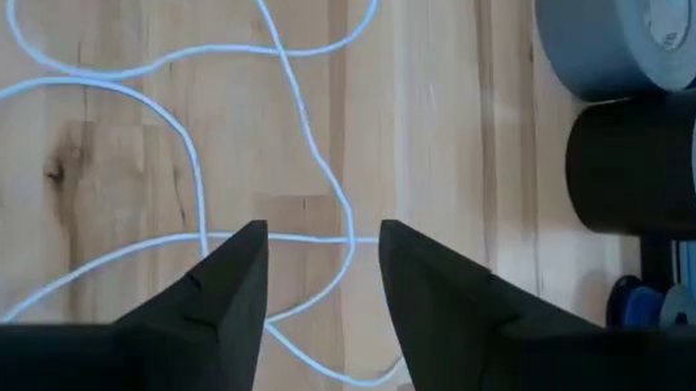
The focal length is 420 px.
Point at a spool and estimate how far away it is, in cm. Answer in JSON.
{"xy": [636, 154], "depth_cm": 28.3}
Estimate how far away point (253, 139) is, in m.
0.21
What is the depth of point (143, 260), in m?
0.18
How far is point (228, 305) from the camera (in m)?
0.06
